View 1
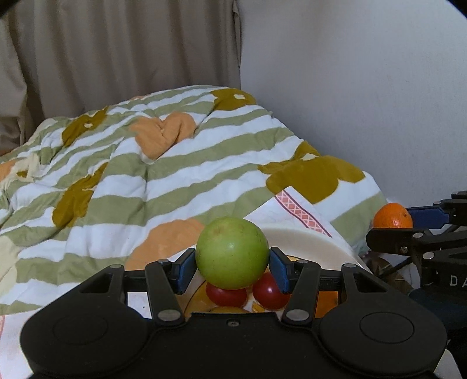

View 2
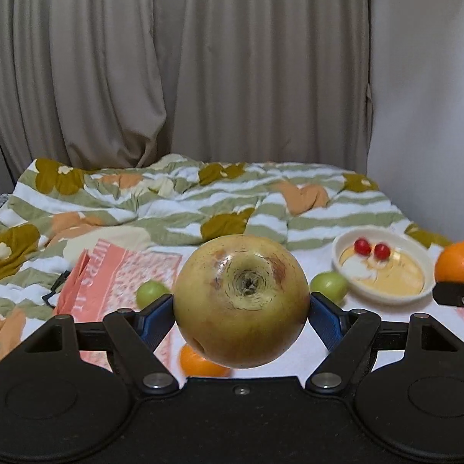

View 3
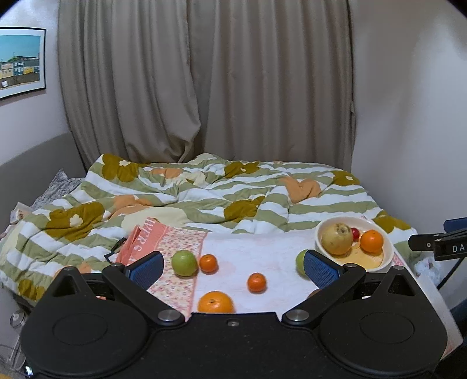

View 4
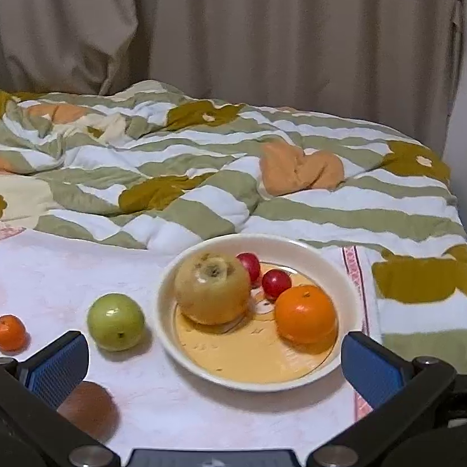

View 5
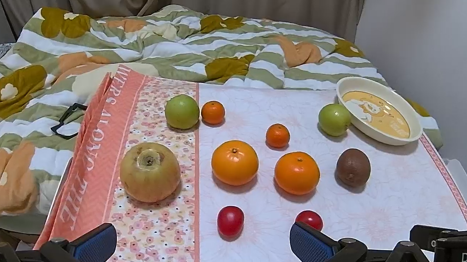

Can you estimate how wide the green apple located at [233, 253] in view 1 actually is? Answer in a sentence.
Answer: That'd be about 0.049 metres.
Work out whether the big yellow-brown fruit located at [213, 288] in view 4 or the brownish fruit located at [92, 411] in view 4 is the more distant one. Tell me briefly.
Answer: The big yellow-brown fruit.
